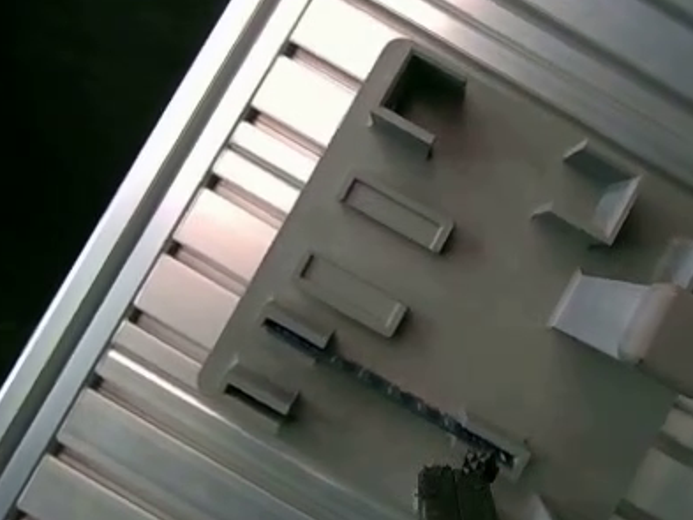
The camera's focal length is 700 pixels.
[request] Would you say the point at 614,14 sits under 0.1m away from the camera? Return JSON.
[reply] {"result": false}
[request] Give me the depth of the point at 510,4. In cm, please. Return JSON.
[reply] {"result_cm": 35.4}
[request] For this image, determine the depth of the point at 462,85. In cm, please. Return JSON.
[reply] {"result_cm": 32.5}
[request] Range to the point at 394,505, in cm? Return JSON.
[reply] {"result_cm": 35.7}
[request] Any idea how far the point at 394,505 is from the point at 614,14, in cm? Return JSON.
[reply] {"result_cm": 27.7}
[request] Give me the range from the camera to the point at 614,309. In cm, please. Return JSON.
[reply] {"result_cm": 25.5}
